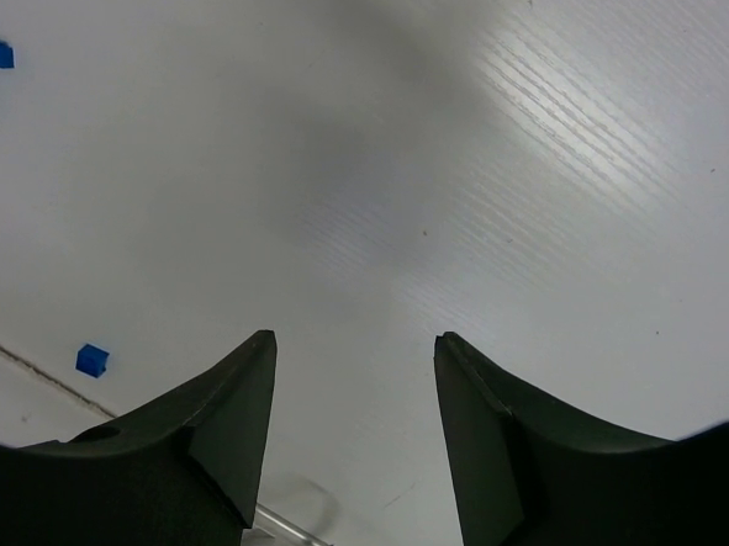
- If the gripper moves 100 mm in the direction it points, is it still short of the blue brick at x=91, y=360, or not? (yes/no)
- no
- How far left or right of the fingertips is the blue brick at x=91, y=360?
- Estimate: 168 mm left.
